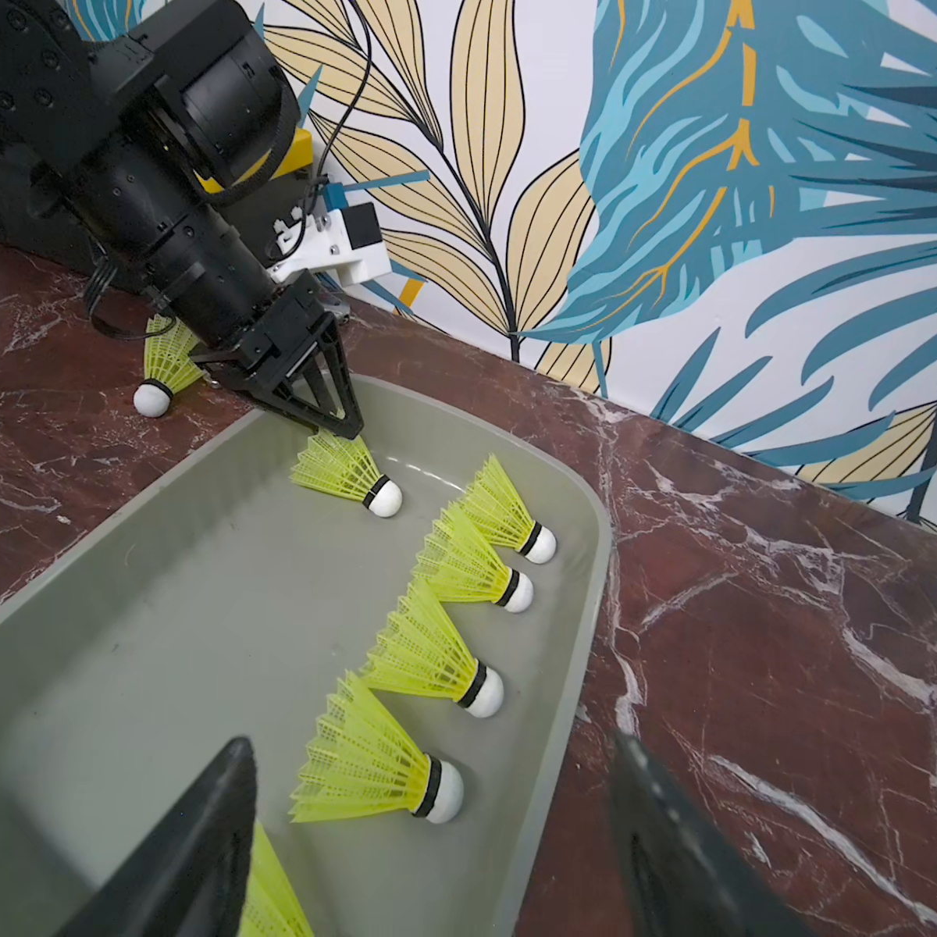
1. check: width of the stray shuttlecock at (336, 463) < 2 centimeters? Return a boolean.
False
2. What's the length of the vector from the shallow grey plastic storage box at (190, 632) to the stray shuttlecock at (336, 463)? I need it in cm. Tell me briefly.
I get 14 centimeters.
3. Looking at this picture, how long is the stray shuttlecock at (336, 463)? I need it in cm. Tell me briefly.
Roughly 8 centimeters.
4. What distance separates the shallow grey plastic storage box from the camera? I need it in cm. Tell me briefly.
Around 32 centimeters.
